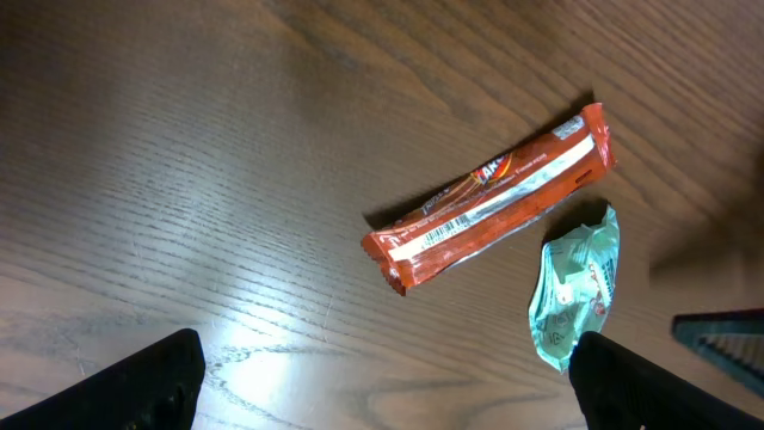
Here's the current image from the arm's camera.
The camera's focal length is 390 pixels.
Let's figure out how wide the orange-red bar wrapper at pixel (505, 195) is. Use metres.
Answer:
~0.046 metres.
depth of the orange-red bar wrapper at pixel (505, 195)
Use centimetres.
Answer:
~24.4 centimetres.
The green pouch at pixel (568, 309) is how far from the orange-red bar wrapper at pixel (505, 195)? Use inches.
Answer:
~4.2 inches.
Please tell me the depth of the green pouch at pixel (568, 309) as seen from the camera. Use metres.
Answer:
~0.280 metres.
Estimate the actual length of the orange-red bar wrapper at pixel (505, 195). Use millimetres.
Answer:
~171 millimetres.
